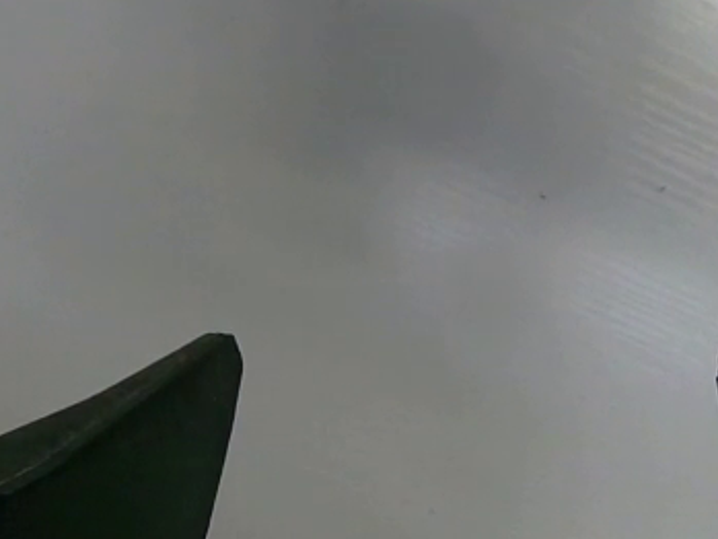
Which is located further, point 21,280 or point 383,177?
point 21,280

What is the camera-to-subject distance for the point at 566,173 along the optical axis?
27.4 cm

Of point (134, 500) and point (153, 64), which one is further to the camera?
point (153, 64)

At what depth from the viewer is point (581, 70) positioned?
25.7 cm

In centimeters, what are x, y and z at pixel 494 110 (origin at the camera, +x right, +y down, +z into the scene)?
(4.6, -5.4, 27.0)

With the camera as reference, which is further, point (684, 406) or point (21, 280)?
point (21, 280)

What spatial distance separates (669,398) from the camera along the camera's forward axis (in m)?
0.304

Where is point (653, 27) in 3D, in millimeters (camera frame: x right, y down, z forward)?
(94, -78, 245)

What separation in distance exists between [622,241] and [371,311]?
9.9cm

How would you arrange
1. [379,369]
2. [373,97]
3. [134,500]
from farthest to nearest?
[379,369] > [373,97] > [134,500]

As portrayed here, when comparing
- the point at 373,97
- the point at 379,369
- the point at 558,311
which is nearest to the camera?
the point at 373,97

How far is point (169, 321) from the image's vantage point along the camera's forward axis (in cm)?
34.1

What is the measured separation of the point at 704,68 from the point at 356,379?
179 mm

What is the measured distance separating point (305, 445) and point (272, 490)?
0.103 ft

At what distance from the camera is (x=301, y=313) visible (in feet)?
1.066

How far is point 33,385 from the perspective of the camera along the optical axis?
37.2 cm

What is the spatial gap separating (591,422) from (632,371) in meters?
0.029

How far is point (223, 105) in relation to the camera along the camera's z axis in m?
0.293

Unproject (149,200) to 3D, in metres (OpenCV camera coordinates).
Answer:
(-0.077, -0.026, 0.317)

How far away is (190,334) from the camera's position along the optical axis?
34.1 centimetres

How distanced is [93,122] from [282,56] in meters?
0.077

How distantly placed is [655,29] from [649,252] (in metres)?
0.079

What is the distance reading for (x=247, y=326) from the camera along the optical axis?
1.094 feet
